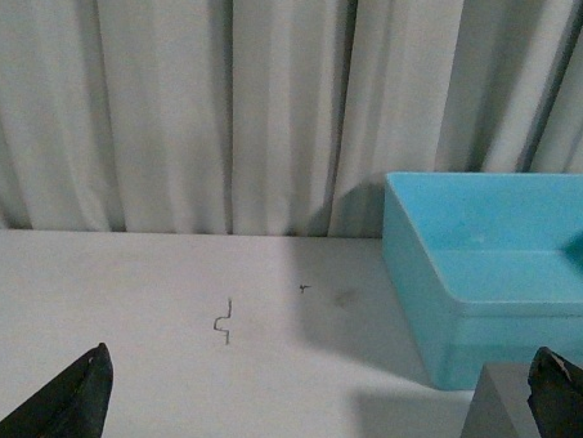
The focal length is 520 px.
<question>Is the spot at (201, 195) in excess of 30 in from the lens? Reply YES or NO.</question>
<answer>NO.</answer>
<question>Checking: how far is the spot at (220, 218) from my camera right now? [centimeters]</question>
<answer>Approximately 64.0 cm.</answer>
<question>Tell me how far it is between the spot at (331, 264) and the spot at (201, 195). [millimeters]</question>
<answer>Straight line: 176 mm.</answer>
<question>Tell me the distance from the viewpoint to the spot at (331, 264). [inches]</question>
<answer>It's roughly 23.6 in from the lens.</answer>
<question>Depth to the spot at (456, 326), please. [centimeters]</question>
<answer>The camera is 39.4 cm from the spot at (456, 326).</answer>
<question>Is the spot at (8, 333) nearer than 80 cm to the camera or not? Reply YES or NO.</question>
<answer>YES.</answer>
